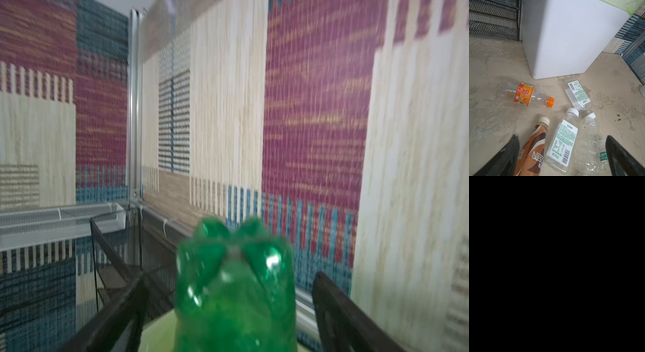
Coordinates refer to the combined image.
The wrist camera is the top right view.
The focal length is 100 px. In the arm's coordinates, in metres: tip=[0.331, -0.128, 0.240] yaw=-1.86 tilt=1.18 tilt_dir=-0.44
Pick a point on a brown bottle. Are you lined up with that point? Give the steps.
Brown bottle: at (535, 149)
Going straight down, the gripper lands at: (534, 158)
Offset right in the picture ~ 0.000 m
Offset up in the picture ~ 0.016 m
Picture right, in the arm's axes = (cos(yaw), sin(yaw)) = (cos(-1.86), sin(-1.86)) = (-0.285, -0.958)
Picture up, in the arm's axes = (-sin(yaw), cos(yaw)) = (0.958, -0.285)
Move = offset right * picture right + offset up * picture up = 0.000 * (-0.285, -0.958) + 0.016 * (0.958, -0.285) = (0.015, -0.005) m
New position = tip + move = (0.331, -0.128) + (0.015, -0.005) = (0.346, -0.133) m
Length of the move = sqrt(0.015**2 + (-0.005)**2) = 0.016 m
Lined up (within 0.02 m)? 0.016 < 0.02, so yes
